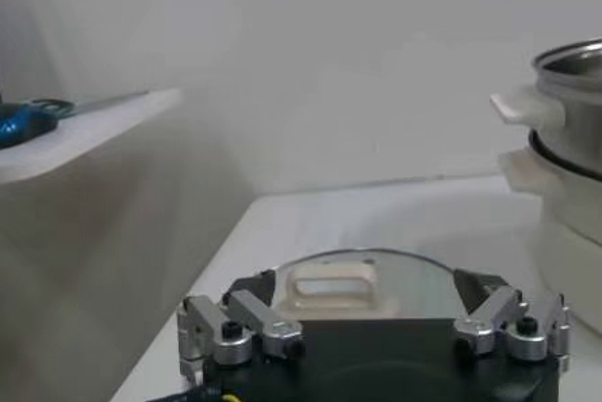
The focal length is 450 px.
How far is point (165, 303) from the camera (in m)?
0.914
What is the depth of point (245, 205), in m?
0.813
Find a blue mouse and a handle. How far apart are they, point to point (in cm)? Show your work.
Blue mouse: pixel (11, 123), depth ≈ 42.3 cm
Handle: pixel (525, 107), depth ≈ 35.8 cm
Difference in the image plane ≈ 46.3 cm
Depth difference = 42.3 − 35.8 = 6.5 cm
Distance = √(difference in the image plane² + depth difference²) = √(46.3² + 6.5²) = 46.8 cm
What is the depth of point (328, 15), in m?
0.679
